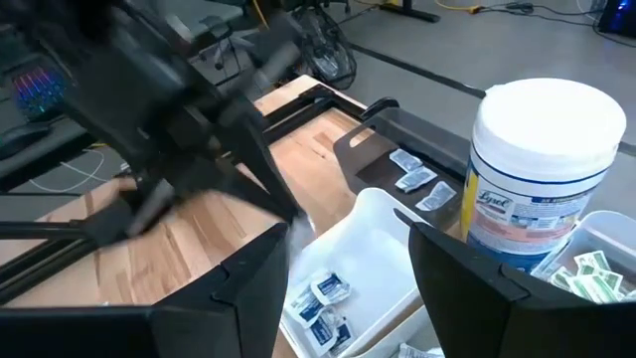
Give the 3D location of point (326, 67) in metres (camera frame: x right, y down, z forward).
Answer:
(0.014, -0.695, 2.001)

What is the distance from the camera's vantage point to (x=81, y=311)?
0.113 ft

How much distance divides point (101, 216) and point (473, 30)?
117.81 inches

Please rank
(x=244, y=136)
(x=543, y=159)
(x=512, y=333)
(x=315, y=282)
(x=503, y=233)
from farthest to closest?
(x=315, y=282) > (x=503, y=233) > (x=543, y=159) > (x=244, y=136) > (x=512, y=333)

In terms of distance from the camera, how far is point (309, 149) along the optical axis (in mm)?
627

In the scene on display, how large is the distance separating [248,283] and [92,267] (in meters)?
0.609

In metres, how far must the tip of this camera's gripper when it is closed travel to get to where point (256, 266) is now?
0.045

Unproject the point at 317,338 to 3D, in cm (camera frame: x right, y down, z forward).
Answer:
(-0.8, 18.4, 36.9)

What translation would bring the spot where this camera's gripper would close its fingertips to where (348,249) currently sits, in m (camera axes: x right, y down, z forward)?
(0.023, 0.079, 0.336)

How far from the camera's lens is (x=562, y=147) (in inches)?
9.33

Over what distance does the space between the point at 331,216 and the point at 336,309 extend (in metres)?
0.152

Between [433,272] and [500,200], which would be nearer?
[433,272]

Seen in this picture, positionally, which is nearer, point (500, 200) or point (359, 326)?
point (500, 200)

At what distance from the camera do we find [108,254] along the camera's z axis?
1.783ft

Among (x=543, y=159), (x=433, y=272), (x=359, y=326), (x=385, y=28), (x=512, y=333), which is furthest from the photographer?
(x=385, y=28)

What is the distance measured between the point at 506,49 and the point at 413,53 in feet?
2.126

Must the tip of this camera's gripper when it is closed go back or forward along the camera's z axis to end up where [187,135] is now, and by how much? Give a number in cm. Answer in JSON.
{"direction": "forward", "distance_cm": 8.1}

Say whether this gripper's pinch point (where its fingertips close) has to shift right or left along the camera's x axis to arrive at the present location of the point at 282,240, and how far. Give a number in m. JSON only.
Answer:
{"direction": "left", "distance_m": 0.022}

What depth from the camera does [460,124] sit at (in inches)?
72.16

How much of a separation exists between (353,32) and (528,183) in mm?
3085

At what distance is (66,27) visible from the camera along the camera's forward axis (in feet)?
0.565

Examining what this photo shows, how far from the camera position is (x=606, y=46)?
6.776 ft

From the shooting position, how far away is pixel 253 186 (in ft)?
0.676

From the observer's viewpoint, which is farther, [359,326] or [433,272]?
[359,326]

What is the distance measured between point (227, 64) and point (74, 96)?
3251mm

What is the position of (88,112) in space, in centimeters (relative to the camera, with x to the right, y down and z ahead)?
(-10.8, -3.0, 14.6)

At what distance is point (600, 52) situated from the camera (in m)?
2.038
